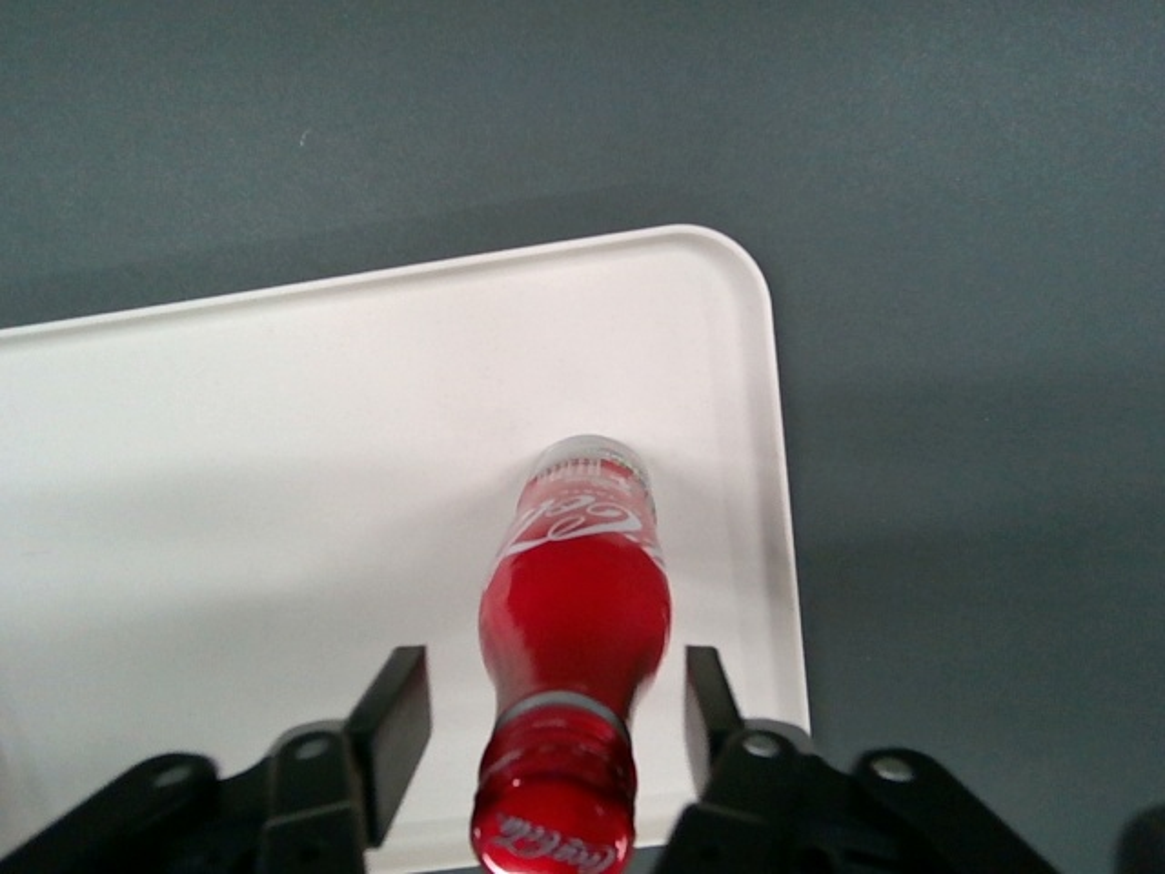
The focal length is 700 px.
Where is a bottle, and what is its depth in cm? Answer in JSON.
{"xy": [576, 601], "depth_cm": 15.5}
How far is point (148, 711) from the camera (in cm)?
31.5
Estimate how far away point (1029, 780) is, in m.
0.322
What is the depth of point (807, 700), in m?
0.314
